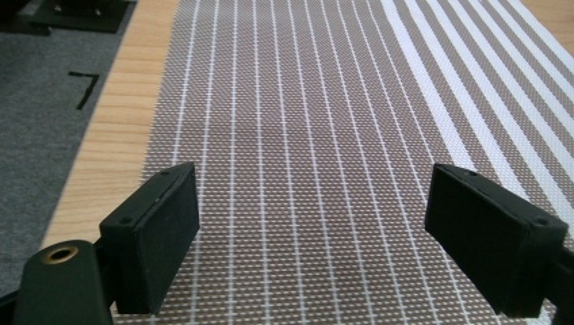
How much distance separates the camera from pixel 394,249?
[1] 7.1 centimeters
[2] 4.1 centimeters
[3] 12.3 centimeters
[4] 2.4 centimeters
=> 3
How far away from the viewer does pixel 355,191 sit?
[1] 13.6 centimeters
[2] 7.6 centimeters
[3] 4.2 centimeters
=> 1
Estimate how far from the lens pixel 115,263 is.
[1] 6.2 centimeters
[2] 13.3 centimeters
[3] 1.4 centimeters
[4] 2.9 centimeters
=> 1
